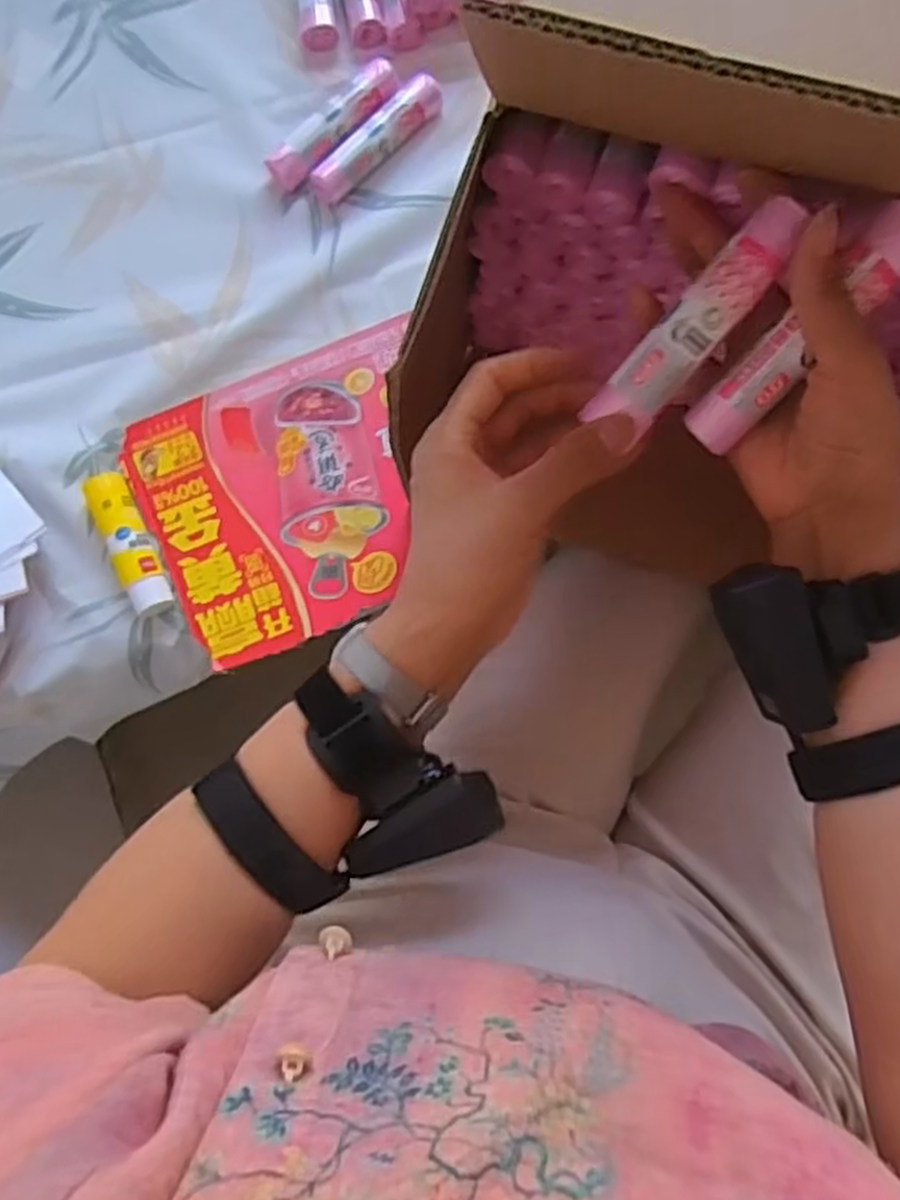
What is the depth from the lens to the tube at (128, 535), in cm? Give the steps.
Edges: (97, 474), (158, 612)
True span across the view ~ 10.9 cm
Span in the image = sqrt((158 - 97)**2 + (612 - 474)**2) = 151 px
Focal length ~ 820 px
Distance from the camera = focal length * true span / span in the image = 820 * 10.9 / 151 = 59.2 cm
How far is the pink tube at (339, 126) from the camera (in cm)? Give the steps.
Edges: (393, 65), (273, 184)
True span across the view ~ 13.0 cm
Span in the image = sqrt((393 - 273)**2 + (184 - 65)**2) = 169 px
Distance from the camera = focal length * true span / span in the image = 820 * 13.0 / 169 = 63.1 cm
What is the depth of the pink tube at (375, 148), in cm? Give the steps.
Edges: (315, 197), (438, 85)
True span across the view ~ 12.9 cm
Span in the image = sqrt((438 - 315)**2 + (197 - 85)**2) = 166 px
Distance from the camera = focal length * true span / span in the image = 820 * 12.9 / 166 = 63.7 cm
